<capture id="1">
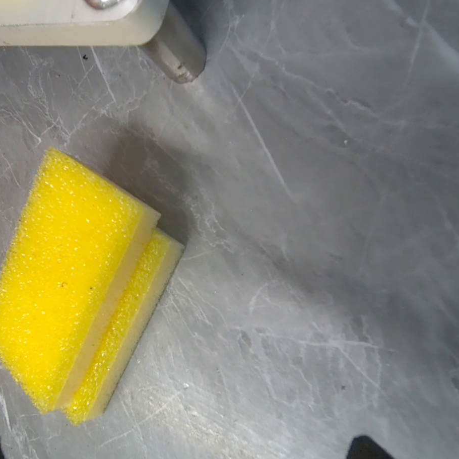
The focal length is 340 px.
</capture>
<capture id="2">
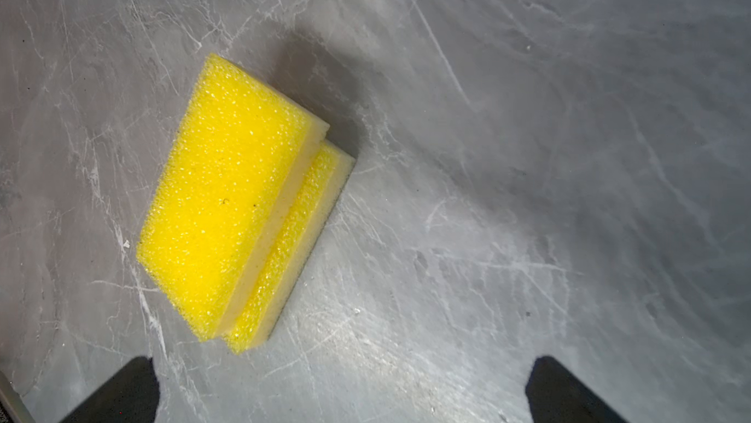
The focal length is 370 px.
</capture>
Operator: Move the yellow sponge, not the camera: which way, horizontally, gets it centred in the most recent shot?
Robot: Right
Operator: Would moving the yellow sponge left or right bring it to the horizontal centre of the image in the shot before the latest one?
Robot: Right
